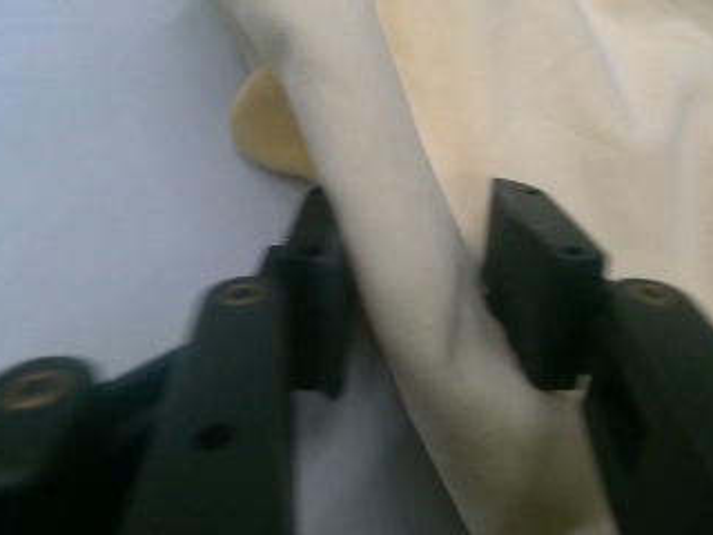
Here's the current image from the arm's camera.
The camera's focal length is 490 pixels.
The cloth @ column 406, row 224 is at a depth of 0.091 meters.
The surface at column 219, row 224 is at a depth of 0.111 meters.
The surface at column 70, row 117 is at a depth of 0.116 meters.
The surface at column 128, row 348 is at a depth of 0.102 meters.
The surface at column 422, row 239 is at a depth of 0.091 meters.
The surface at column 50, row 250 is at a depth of 0.106 meters.
